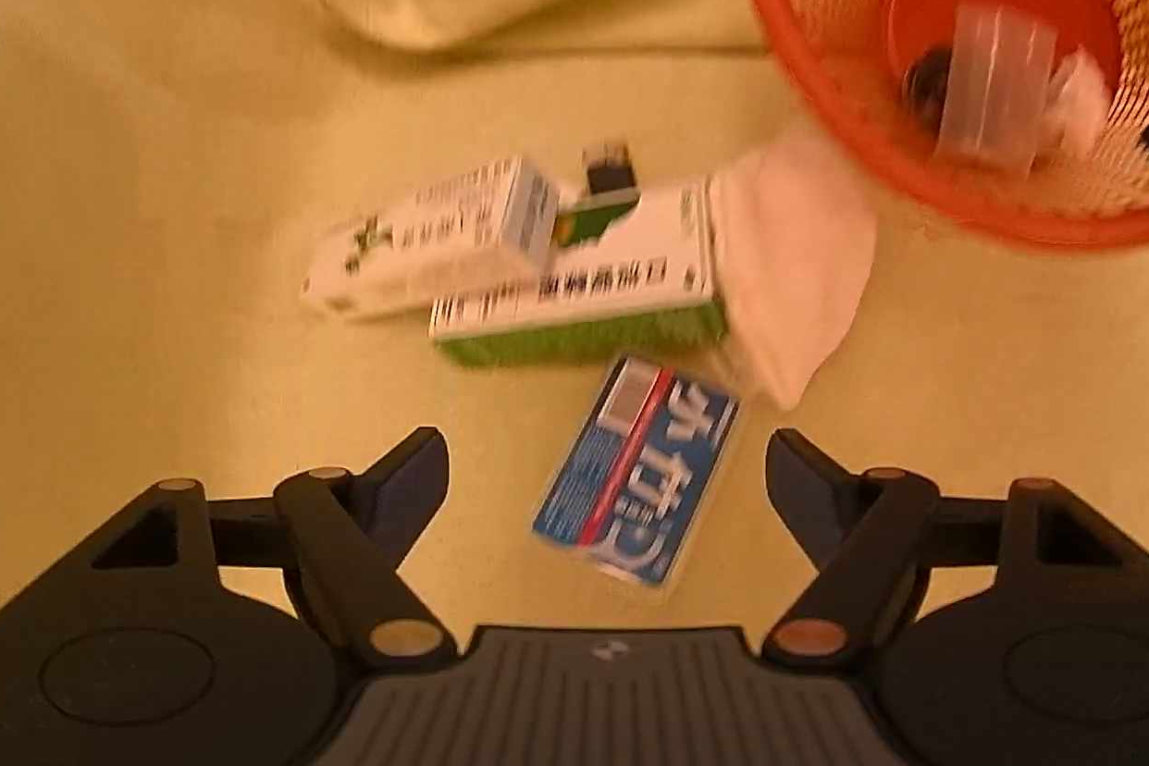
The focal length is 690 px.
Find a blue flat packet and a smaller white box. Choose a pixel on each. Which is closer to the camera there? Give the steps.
Blue flat packet: pixel (642, 473), depth ≈ 22.9 cm
Smaller white box: pixel (434, 232), depth ≈ 25.5 cm
Compare the depths: 22.9 < 25.5
Closer: blue flat packet
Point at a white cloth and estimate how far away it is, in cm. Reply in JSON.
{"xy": [799, 277], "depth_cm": 24.9}
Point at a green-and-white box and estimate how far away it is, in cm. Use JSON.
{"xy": [572, 300], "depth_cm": 25.1}
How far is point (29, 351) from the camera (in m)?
0.173
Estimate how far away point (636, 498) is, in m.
0.226
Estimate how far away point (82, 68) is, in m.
0.189
